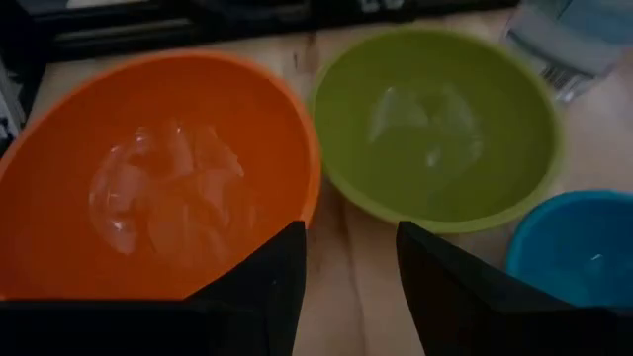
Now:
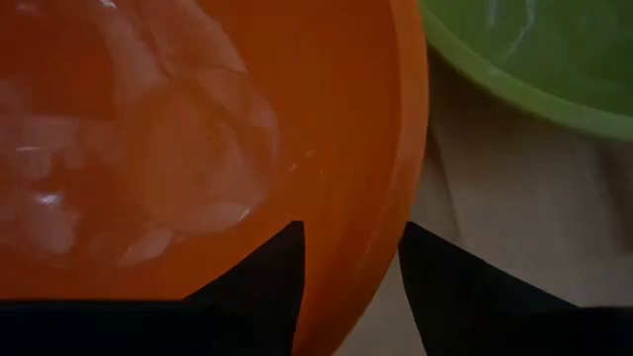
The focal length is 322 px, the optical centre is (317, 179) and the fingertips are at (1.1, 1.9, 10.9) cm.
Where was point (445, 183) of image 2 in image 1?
[351, 260]
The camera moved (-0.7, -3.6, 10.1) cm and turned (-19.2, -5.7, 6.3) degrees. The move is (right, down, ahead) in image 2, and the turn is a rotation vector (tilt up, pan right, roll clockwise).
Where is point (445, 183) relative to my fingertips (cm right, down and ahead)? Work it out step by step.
Same point in image 1: (351, 260)
Lens distortion: small
With the camera's turn undone = (351, 260) rotated by (19.2, 5.7, -6.3) degrees = (386, 145)
Shift in x = 386 − 445 = -59 px
Pixels from centre = 386 − 317 = 69 px
Depth = (focal length × move right − pixels from centre × move ahead) ÷ shift = (322 × (-0.7) − 69 × 10.1) ÷ (-59) = (-225.4 − 696.9) ÷ (-59) = -922.3 ÷ (-59) = 15.6 cm
Right of the camera = (x − centre x) × depth ÷ focal length = (445 − 317) × 15.6 ÷ 322 = 6.2 cm
Down from the camera = (y − centre y) × depth ÷ focal length = (183 − 179) × 15.6 ÷ 322 = 0.2 cm
From the fingertips = (right, down, depth) − fingertips = (6.2, 0.2, 15.6) − (1.1, 1.9, 10.9) = (5.1, -1.7, 4.7) cm
Between the fingers? no
